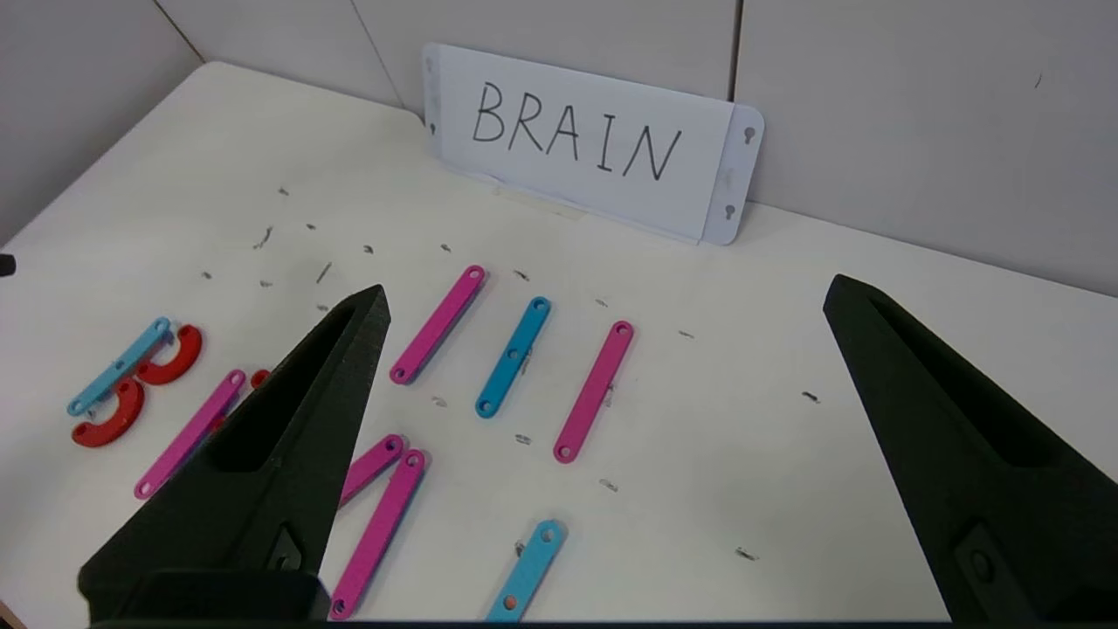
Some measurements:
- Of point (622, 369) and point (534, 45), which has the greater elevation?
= point (534, 45)
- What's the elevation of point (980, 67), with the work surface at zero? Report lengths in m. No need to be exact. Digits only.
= 0.16
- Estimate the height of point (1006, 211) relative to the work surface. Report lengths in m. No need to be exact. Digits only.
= 0.06
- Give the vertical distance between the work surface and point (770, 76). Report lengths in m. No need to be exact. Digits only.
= 0.13
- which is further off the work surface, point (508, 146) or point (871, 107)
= point (871, 107)
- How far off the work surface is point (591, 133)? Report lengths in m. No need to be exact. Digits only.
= 0.07
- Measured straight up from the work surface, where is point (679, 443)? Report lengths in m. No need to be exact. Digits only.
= 0.00
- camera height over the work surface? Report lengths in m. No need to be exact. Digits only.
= 0.43
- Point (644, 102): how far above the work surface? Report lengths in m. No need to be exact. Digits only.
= 0.10
